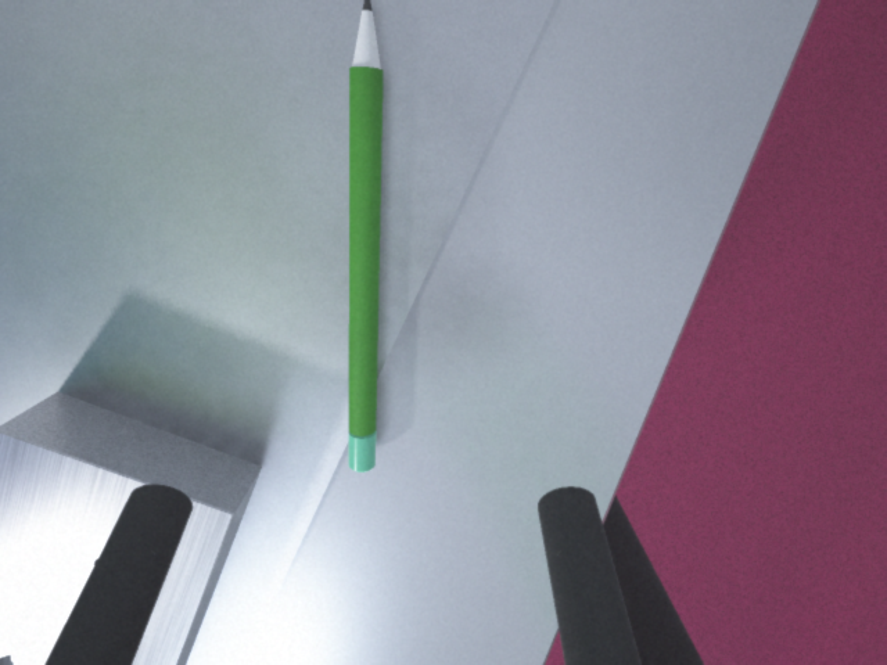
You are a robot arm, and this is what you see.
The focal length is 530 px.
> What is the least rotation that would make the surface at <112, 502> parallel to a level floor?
0°.
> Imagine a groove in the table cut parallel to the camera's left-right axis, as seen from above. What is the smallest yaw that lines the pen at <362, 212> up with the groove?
87°.
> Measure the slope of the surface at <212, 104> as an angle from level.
0°.
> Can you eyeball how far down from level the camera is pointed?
72°.
